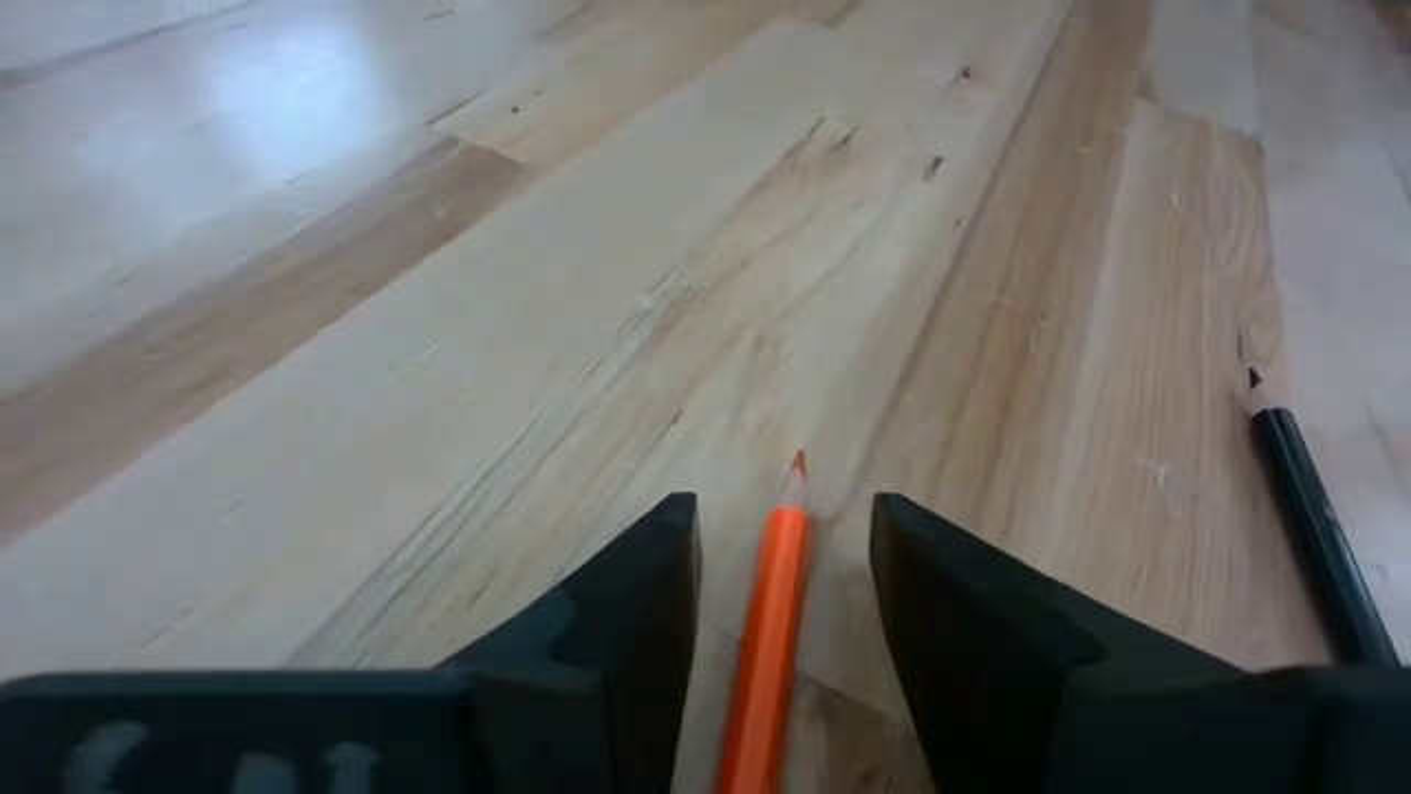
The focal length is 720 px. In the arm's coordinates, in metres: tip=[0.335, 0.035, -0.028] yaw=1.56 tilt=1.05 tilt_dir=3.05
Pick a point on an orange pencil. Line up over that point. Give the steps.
Orange pencil: at (768, 629)
Going straight down, the gripper lands at: (776, 534)
Error right in the picture: about -0.002 m
Error up in the picture: about -0.016 m
Picture right, in the arm's axes = (cos(yaw), sin(yaw)) = (cos(1.56), sin(1.56)) = (0.011, 1.000)
Picture up, in the arm's axes = (-sin(yaw), cos(yaw)) = (-1.000, 0.011)
Move = error right * picture right + error up * picture up = -0.002 * (0.011, 1.000) + (-0.016) * (-1.000, 0.011) = (0.016, -0.002) m
New position = tip + move = (0.335, 0.035) + (0.016, -0.002) = (0.351, 0.033) m
Distance to move = sqrt(0.016^2 + (-0.002)^2) = 0.016 m
Already lined up (within 0.02 m)? 0.016 < 0.02, so yes
